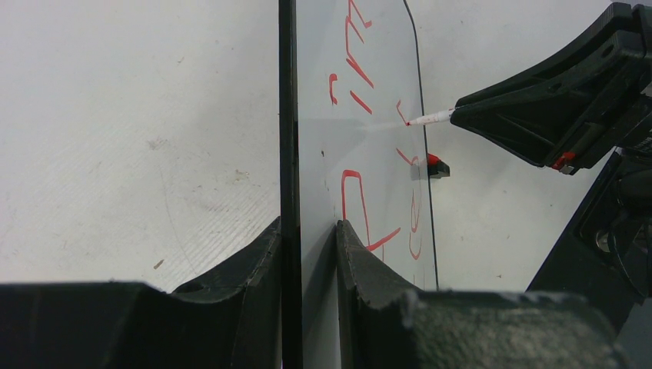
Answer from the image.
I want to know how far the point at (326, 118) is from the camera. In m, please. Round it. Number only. 0.15
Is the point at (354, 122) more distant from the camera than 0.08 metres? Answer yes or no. Yes
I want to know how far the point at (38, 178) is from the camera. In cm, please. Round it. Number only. 34
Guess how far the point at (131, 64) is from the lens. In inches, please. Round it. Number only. 15
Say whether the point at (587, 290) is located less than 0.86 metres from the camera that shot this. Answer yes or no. Yes
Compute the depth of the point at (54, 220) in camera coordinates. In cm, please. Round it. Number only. 33
